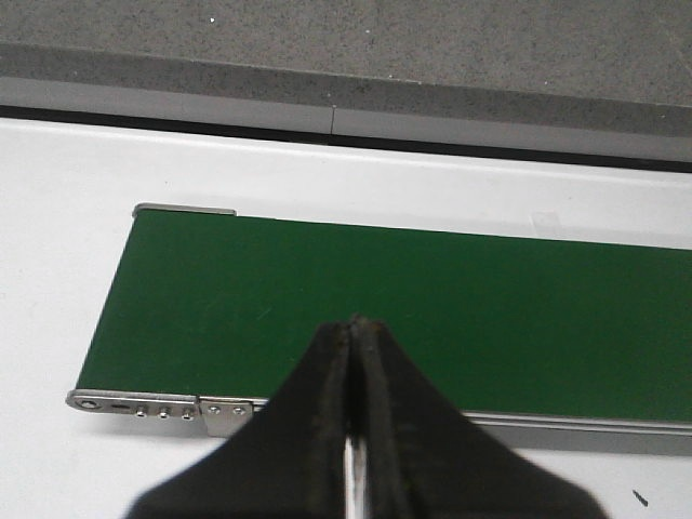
Question: Estimate the camera's range to the belt at pixel (433, 314).
Answer: 387 mm.

Question: Give the depth of the surface at (32, 332) relative to the camera.
Answer: 420 mm.

Question: Is the surface at (37, 477) less than 170 mm out from the lens?
Answer: No.

